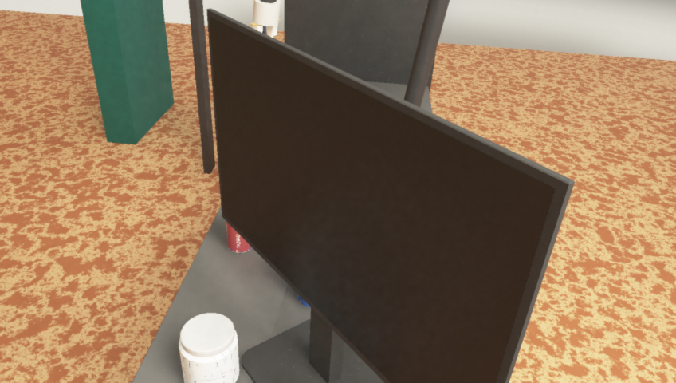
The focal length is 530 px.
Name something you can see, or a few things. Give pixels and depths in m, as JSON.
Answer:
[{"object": "jar", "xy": [209, 349], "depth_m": 0.777}]

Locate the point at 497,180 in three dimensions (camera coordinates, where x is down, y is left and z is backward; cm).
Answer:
(-0.9, -13.3, -44.5)

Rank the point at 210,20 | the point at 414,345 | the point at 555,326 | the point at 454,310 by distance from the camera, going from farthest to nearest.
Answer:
the point at 555,326 > the point at 210,20 > the point at 414,345 > the point at 454,310

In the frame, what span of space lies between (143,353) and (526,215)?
164.2 centimetres

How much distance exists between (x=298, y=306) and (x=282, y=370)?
159mm

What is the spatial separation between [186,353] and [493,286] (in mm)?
502

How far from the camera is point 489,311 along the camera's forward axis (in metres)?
0.496

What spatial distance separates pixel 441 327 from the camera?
0.559m

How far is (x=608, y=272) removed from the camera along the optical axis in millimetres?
2264

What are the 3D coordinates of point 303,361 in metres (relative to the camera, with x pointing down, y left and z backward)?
(0.281, 0.057, -0.880)

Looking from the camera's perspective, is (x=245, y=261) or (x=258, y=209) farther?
(x=245, y=261)

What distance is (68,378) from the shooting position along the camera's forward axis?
1669 millimetres

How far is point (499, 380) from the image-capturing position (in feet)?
1.678

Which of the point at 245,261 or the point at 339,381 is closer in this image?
the point at 339,381

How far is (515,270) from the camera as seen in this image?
456mm

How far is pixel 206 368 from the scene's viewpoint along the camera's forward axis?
788 millimetres

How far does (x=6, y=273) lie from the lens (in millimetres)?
2065

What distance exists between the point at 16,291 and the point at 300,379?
5.267 feet
